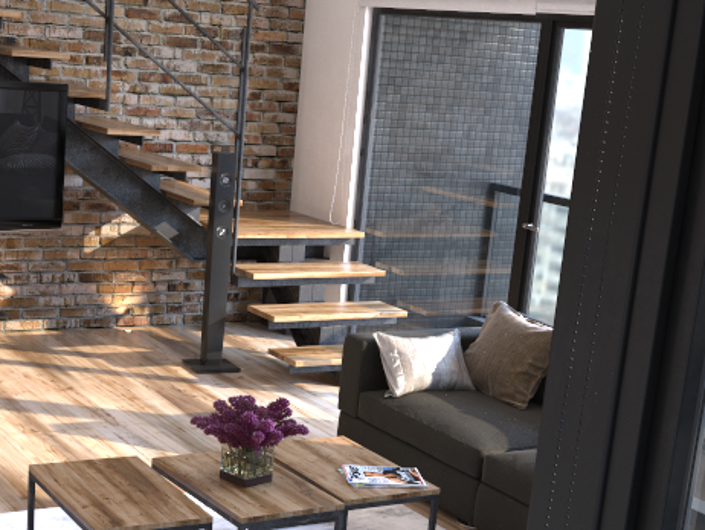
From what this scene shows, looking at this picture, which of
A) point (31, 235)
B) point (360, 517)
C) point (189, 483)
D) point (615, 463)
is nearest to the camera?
point (615, 463)

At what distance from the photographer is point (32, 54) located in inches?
272

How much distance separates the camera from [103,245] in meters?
8.27

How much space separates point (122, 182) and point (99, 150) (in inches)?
9.0

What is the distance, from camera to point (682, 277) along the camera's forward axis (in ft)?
4.06

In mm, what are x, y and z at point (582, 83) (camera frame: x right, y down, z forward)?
(1106, -867, 6709)

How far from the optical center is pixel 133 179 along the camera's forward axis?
25.6ft

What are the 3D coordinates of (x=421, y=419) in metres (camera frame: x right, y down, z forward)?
(0.29, 0.64, 5.64)

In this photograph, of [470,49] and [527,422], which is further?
[470,49]

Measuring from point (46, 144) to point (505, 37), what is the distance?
7.95 ft

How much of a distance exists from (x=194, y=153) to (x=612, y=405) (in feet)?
24.2

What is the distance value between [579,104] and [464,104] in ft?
2.93

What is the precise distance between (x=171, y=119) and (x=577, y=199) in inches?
284

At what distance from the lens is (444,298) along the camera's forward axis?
763 cm

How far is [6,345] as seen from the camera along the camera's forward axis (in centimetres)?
770

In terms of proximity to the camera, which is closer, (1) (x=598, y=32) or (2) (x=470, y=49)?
(1) (x=598, y=32)

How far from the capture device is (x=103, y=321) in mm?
8359

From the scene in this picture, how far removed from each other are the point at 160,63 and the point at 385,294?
194 centimetres

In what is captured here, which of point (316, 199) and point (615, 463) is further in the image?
point (316, 199)

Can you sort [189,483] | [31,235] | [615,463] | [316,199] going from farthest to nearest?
1. [316,199]
2. [31,235]
3. [189,483]
4. [615,463]

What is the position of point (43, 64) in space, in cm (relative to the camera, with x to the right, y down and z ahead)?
(-160, -103, 709)

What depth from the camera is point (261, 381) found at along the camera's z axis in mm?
7425

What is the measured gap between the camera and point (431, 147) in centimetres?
773
